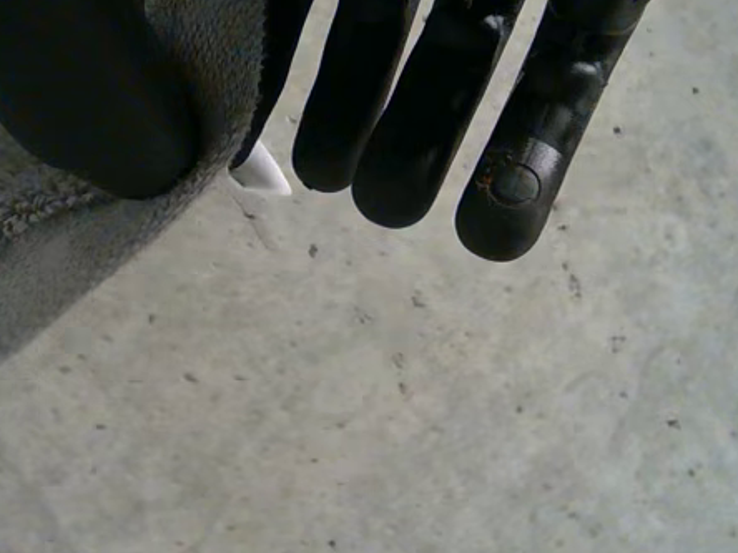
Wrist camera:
Point column 333, row 510 or point column 672, row 42: which one is nearer the camera?

point column 333, row 510

Point column 659, row 547 or point column 10, row 470: which one is nearer the camera?

point column 10, row 470

Point column 308, row 198 or point column 683, row 132: which one is nearer the camera?

point column 308, row 198

What distance separates point column 735, row 225 from the camera, in mm? Digits only.

780

